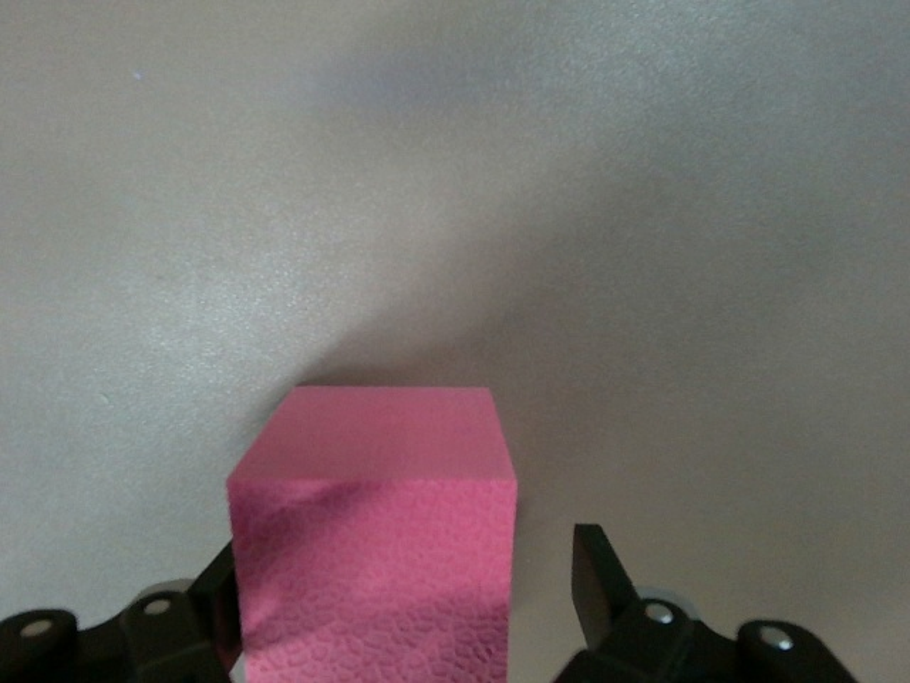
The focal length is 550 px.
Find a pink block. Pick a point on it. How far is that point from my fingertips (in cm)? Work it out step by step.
Where the fingertips would meet: pixel (424, 556), depth ≈ 16.4 cm
Pink block: pixel (371, 494), depth ≈ 11.3 cm
Forward = object depth - fingertip depth = 11.3 - 16.4 = -5.1 cm
Right of the fingertips ≈ -0.8 cm
Down from the fingertips ≈ -3.2 cm
Straight-line distance = √(forward² + right² + down²) = √((-5.1)² + (-0.8)² + (-3.2)²) = 6.1 cm
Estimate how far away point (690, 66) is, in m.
0.153
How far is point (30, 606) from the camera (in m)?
0.181
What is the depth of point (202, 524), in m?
0.178
